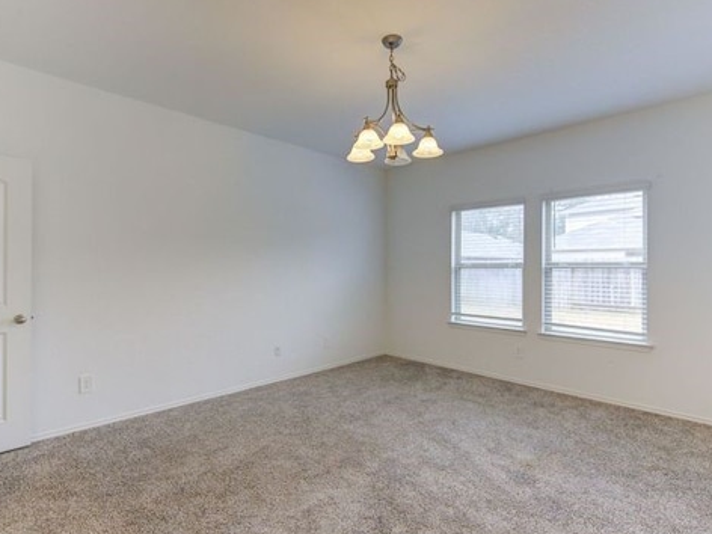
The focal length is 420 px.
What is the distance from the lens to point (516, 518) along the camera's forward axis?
83.1 inches

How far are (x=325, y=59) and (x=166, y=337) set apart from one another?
259 cm

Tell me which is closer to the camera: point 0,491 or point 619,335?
point 0,491

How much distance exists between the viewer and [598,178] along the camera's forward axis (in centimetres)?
392

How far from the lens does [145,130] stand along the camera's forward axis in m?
3.42

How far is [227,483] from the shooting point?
7.80 feet

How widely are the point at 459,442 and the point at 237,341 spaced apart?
2260 mm

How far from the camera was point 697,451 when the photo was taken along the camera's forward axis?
114 inches

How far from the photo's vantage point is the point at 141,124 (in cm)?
339

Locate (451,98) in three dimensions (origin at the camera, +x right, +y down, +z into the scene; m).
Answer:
(0.75, -1.34, 3.35)

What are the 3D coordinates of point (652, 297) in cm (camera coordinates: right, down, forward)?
(251, 26, 366)

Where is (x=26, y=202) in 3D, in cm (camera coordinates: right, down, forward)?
(-224, -44, 275)

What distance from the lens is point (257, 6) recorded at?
216 cm

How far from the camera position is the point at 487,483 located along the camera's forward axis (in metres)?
2.44

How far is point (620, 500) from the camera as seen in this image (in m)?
2.30

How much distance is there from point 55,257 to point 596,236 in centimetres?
454

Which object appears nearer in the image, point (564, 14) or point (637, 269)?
point (564, 14)

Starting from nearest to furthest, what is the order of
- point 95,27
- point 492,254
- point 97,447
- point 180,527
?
point 180,527
point 95,27
point 97,447
point 492,254

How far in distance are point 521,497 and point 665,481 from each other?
0.92 m

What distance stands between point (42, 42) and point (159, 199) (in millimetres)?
1327

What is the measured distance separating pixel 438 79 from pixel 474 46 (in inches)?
17.7

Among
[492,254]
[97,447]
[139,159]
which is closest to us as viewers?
[97,447]
